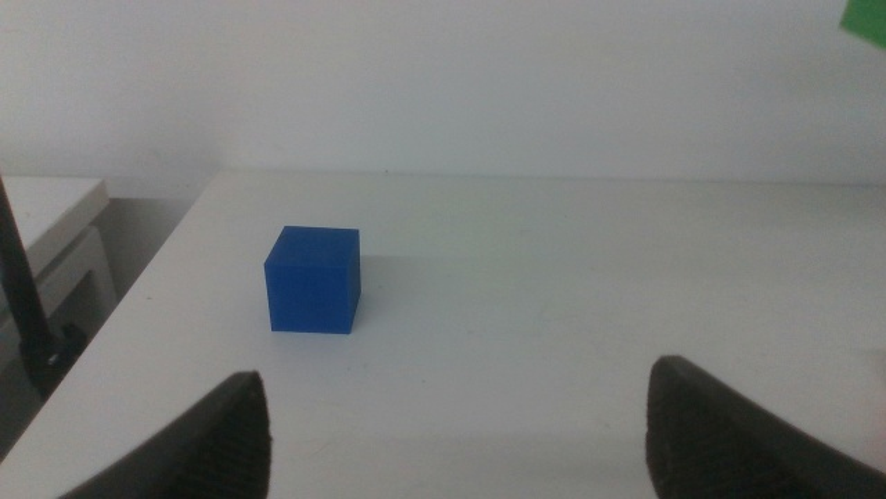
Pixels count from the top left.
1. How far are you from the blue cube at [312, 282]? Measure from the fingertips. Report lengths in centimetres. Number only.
28.4
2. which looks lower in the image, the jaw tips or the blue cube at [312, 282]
the jaw tips
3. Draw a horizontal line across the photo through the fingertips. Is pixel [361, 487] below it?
yes
